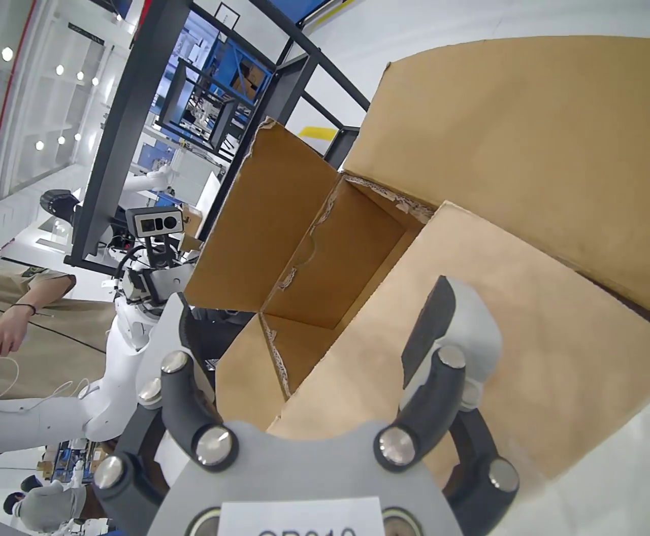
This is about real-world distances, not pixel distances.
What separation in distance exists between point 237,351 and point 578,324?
36.2 cm

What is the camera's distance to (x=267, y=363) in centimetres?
30.4

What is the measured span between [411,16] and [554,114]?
2.283 meters

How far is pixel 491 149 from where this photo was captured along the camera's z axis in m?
0.151

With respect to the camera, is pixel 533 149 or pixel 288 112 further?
pixel 288 112

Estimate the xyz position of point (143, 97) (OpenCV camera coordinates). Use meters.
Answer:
(-0.448, -0.444, 0.601)

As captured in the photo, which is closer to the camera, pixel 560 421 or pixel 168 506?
pixel 168 506

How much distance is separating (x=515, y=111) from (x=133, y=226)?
399 mm

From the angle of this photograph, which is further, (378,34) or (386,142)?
(378,34)

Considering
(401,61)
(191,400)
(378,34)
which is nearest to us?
(191,400)

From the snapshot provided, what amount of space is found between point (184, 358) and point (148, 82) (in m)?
0.801

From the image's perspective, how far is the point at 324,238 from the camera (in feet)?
1.143

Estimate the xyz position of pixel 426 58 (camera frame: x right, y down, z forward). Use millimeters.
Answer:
(99, -191, 209)

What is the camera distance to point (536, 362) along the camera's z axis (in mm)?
103

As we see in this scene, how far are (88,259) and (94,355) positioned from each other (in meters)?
0.263

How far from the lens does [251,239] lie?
1.016 feet

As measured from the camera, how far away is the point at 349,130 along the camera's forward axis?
0.983 metres

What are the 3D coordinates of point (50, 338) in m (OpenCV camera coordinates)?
(-0.684, 0.176, 0.595)

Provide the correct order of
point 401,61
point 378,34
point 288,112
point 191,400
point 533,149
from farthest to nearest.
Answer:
point 378,34, point 288,112, point 401,61, point 533,149, point 191,400

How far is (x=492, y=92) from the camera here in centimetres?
15.3

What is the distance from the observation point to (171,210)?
34.0cm

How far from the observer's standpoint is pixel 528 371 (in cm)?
10.4

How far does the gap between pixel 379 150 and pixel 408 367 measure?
0.227 meters
